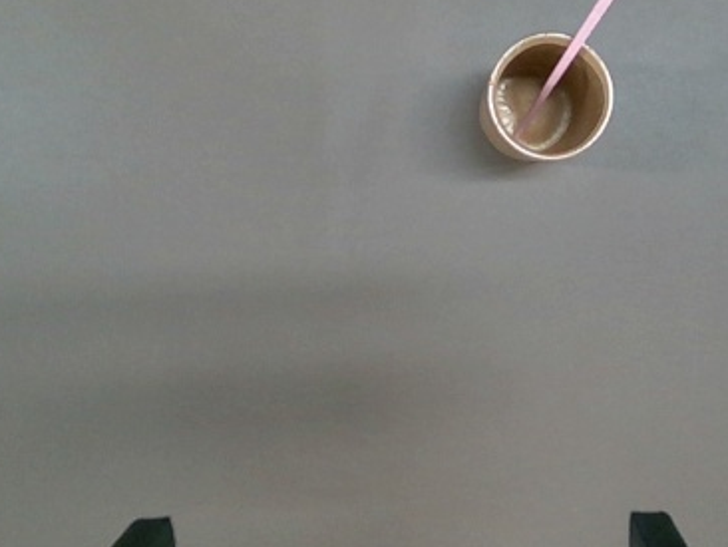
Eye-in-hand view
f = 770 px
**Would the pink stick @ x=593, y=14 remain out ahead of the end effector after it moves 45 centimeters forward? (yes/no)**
No.

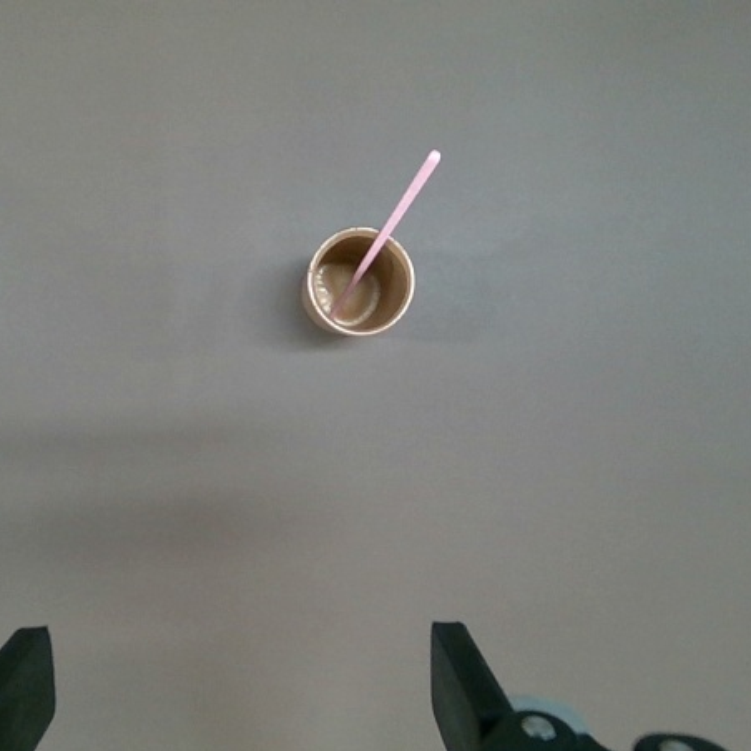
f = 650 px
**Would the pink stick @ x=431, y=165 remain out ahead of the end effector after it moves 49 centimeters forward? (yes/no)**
No.

